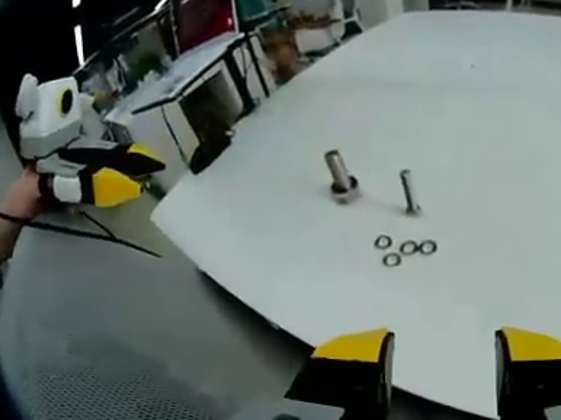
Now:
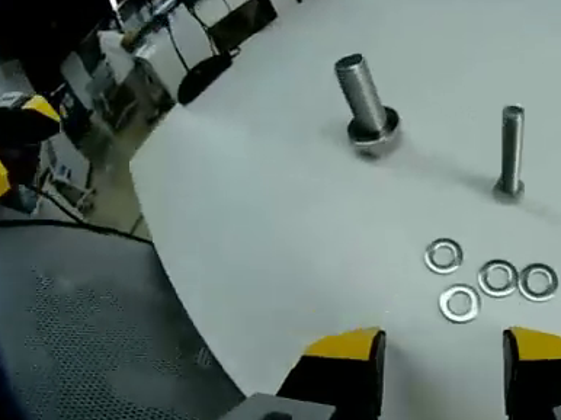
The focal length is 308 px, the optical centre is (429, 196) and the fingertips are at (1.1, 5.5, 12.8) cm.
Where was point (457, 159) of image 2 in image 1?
[389, 199]
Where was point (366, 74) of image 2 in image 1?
[340, 160]
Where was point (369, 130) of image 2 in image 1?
[342, 187]
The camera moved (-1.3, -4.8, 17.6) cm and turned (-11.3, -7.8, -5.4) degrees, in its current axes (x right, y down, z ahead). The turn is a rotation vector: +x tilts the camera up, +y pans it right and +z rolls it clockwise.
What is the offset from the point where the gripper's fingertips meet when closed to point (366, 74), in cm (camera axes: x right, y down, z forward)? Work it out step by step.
In image 1: (340, 160)
Lens distortion: too large to triangulate
Depth by eye ≈ 16.3 cm
Right of the camera ≈ -3.6 cm
Down from the camera ≈ -6.9 cm
Offset = (right, down, depth) - fingertips = (-3.6, -6.9, 16.3) - (1.1, 5.5, 12.8) = (-4.7, -12.4, 3.5) cm
Is that point where the fingertips would close? no
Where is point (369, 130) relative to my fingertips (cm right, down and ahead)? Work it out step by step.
In image 1: (342, 187)
Lens distortion: too large to triangulate
Depth by eye ≈ 18.8 cm
Right of the camera ≈ -3.8 cm
Down from the camera ≈ -4.2 cm
Offset = (right, down, depth) - fingertips = (-3.8, -4.2, 18.8) - (1.1, 5.5, 12.8) = (-4.9, -9.7, 6.0) cm
Is that point where the fingertips would close? no
